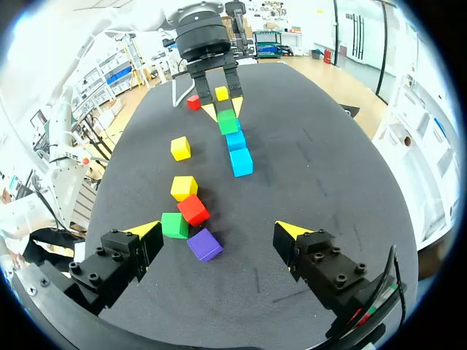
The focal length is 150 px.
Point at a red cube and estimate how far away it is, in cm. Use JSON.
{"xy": [195, 213], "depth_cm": 19.0}
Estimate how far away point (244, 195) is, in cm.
22.6
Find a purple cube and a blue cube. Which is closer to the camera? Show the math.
Purple cube: pixel (203, 244), depth ≈ 16.3 cm
Blue cube: pixel (241, 157), depth ≈ 23.2 cm
Compare the depths: 16.3 < 23.2
Closer: purple cube
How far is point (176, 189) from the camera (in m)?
0.216
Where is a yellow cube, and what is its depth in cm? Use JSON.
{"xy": [180, 149], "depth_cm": 27.2}
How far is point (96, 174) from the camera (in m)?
1.567
